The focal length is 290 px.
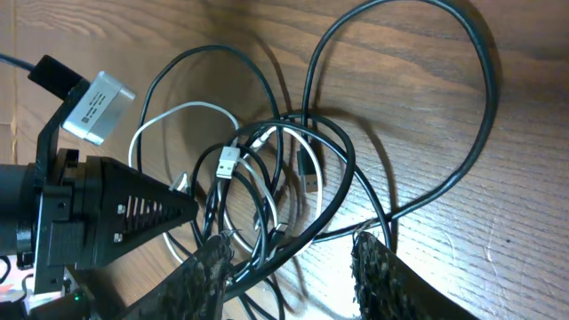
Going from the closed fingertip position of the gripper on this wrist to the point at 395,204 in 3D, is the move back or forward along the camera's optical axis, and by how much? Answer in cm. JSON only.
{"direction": "forward", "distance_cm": 8.3}

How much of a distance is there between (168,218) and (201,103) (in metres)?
0.12

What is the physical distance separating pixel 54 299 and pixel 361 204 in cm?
51.4

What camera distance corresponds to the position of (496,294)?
0.15 metres

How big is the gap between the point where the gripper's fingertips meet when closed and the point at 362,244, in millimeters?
28

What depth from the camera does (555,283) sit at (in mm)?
136

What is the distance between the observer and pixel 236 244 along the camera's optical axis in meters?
0.27

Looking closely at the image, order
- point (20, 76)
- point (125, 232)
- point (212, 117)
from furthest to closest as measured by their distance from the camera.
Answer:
point (20, 76), point (212, 117), point (125, 232)

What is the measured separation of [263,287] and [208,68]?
208mm

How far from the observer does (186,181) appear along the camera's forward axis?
304 millimetres

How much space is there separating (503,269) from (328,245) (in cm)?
10.2

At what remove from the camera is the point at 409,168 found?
6.77 inches

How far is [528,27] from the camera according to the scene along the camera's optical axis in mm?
135

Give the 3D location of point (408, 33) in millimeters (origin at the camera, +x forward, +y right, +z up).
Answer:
(167, 74, 73)

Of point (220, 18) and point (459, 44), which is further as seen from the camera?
point (220, 18)

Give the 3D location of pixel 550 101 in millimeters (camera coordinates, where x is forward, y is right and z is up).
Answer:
(133, 125, 26)

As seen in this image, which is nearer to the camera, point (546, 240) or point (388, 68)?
point (546, 240)

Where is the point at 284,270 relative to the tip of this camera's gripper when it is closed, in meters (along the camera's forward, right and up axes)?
(0.141, 0.003, -0.057)

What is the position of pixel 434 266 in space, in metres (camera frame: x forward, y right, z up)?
(0.167, 0.089, -0.063)

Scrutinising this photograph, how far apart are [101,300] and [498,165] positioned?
53.7 centimetres

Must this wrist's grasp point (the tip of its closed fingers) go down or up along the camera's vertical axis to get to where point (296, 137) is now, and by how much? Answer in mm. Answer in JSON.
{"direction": "up", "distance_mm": 50}

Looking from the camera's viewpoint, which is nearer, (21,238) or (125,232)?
(21,238)

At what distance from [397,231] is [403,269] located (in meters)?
0.12

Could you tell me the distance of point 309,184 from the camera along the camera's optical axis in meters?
0.21

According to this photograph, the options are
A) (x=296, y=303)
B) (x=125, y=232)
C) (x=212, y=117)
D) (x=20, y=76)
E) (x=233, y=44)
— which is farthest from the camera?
(x=20, y=76)

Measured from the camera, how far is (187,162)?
306mm

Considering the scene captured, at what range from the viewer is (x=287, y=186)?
228mm
